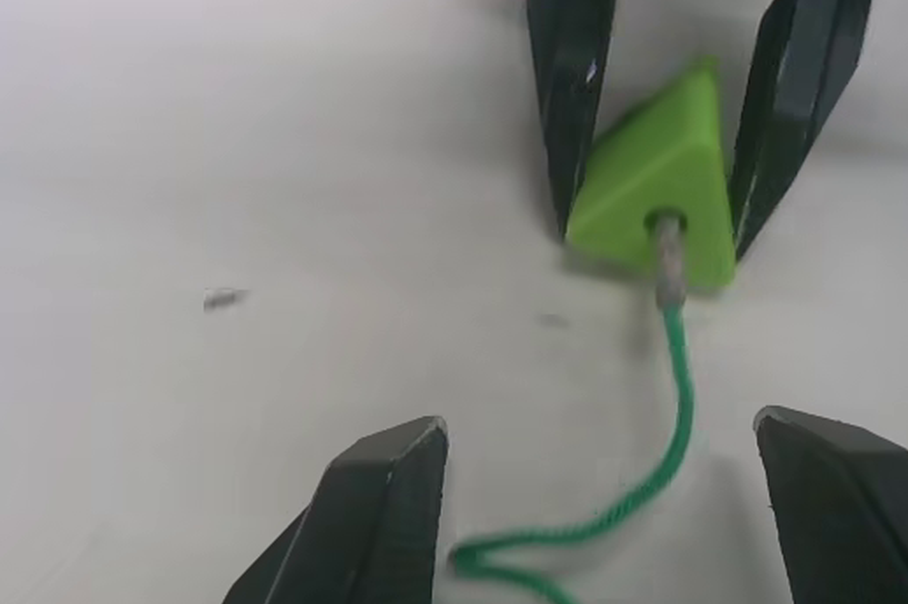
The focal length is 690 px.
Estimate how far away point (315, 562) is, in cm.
6.4
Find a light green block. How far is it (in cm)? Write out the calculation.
Position in the image: (659, 162)
Endpoints: (583, 187), (725, 172)
Apparent span = sqrt((725 - 583)^2 + (187 - 172)^2) = 143 px
Physical span ≈ 2.6 cm
Distance = focal length * physical span / apparent span = 690 * 2.6 / 143 = 12.5 cm
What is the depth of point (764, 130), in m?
0.12
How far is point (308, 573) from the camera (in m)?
0.06
